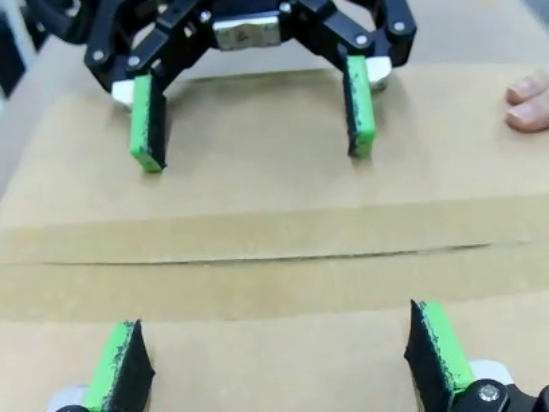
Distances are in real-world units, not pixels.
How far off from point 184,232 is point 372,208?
2.87 inches

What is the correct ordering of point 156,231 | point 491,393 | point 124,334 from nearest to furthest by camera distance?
point 491,393 → point 124,334 → point 156,231

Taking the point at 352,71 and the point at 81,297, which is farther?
the point at 352,71

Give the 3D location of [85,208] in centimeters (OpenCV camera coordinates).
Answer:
(-7.5, 0.1, 18.4)

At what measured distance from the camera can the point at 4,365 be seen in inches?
5.43

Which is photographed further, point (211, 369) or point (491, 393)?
point (211, 369)

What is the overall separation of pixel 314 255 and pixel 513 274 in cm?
7.5

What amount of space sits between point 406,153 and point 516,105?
0.069 metres

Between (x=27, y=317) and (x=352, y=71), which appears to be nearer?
(x=27, y=317)

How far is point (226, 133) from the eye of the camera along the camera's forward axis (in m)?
0.215

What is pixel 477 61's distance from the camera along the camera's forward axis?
447 mm

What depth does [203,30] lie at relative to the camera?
0.220 m

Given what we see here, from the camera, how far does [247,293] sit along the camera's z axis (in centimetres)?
15.7

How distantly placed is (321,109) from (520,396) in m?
0.164

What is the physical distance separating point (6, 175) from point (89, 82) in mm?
132

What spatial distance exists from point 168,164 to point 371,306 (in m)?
0.101

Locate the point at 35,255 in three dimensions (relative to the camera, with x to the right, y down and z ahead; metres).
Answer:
(-0.090, 0.019, 0.169)

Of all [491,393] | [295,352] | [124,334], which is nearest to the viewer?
[491,393]

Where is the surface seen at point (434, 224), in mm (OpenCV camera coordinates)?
(62, 7, 183)

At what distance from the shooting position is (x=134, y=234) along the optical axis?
174mm

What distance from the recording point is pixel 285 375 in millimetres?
138

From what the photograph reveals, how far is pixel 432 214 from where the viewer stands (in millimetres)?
187

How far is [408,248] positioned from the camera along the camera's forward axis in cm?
17.5
